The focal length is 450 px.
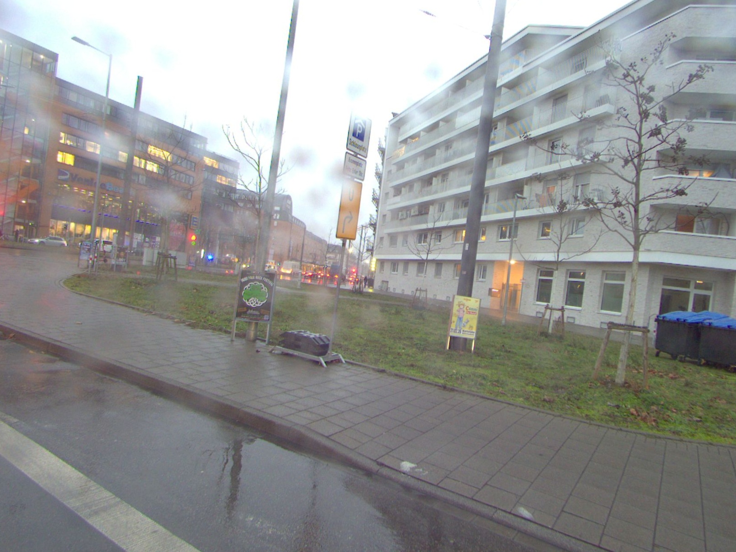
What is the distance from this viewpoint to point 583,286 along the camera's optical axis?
29916mm

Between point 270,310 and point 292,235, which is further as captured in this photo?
point 270,310

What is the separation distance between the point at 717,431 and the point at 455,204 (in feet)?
124

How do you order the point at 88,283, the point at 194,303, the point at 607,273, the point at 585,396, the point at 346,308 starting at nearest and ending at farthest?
the point at 585,396, the point at 194,303, the point at 88,283, the point at 346,308, the point at 607,273

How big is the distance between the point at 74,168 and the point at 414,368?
93319mm

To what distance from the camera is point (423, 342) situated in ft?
35.7

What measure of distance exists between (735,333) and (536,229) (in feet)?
65.9

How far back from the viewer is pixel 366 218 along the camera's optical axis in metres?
7.17

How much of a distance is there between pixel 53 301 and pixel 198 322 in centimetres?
350

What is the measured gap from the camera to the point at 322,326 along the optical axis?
11941mm

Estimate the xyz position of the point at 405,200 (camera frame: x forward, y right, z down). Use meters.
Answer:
(51.14, 4.26, -8.16)

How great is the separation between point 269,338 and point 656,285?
2320cm

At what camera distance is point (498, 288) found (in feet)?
120

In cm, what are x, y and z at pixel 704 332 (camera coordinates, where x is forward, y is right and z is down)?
(1280, 989, 160)

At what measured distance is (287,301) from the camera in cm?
1774

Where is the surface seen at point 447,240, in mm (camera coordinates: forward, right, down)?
(42634, 7570, -3235)

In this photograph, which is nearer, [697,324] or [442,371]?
[442,371]

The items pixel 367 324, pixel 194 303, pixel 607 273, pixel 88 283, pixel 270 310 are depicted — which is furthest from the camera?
pixel 607 273

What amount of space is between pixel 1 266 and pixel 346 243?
17.1 m

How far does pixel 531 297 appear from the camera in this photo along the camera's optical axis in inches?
1254

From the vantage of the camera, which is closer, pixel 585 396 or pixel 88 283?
pixel 585 396

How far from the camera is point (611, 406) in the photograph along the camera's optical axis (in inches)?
252

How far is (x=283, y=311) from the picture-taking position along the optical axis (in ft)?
44.0
